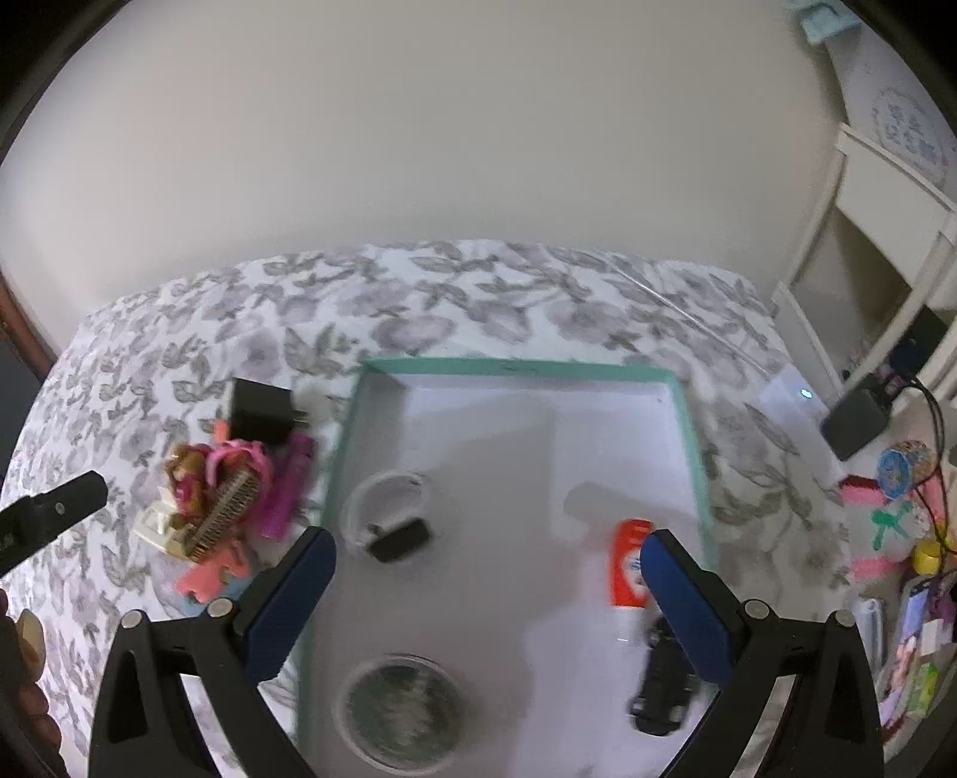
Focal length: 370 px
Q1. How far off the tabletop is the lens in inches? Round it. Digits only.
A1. 9

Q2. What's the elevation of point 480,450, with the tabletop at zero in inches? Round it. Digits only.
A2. 0

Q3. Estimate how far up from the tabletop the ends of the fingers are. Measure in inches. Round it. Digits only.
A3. 4

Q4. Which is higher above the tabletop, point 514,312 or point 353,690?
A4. point 353,690

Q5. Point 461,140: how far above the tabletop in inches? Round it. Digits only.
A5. 5

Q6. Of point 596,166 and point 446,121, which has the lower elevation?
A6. point 596,166

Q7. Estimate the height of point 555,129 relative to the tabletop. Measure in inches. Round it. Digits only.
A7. 5

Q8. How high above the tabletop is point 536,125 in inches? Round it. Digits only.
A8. 5

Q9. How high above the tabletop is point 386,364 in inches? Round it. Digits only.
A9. 1

